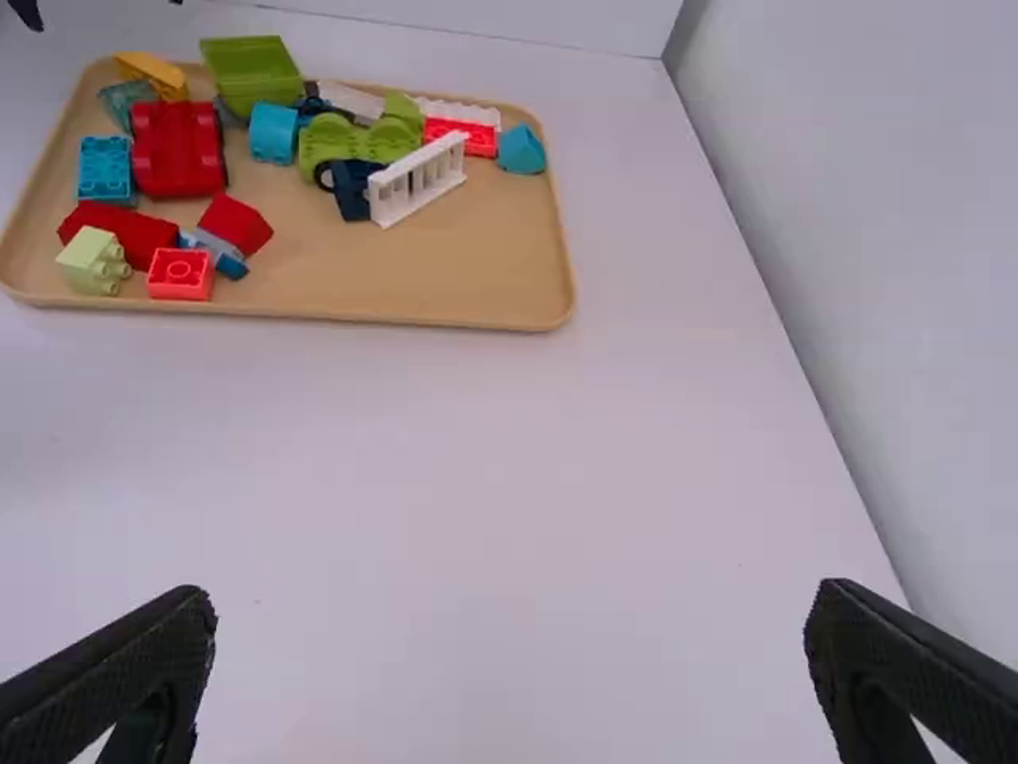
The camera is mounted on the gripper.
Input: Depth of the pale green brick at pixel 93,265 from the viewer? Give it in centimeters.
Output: 37.0
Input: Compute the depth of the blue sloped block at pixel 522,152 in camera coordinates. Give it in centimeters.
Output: 53.3
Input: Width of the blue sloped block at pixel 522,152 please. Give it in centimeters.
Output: 3.9
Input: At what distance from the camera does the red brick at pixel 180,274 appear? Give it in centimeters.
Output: 39.5
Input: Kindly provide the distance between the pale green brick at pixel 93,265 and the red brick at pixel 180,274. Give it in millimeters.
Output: 47
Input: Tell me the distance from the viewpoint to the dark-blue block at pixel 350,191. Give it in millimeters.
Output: 450
